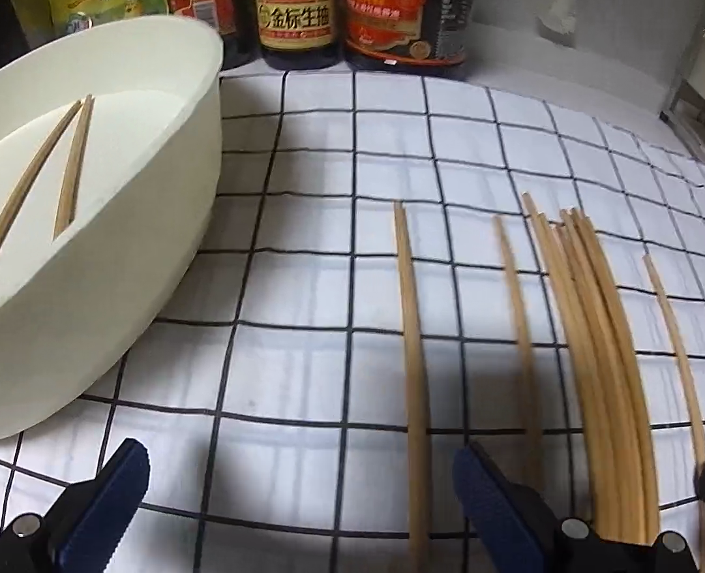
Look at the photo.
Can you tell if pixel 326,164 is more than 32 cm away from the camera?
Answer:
no
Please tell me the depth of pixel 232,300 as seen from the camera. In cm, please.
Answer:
16.5 cm
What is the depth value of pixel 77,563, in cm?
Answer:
5.2 cm
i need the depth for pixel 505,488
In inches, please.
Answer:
3.3 in
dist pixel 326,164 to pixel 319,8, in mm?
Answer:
147 mm
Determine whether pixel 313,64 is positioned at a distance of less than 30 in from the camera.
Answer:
yes
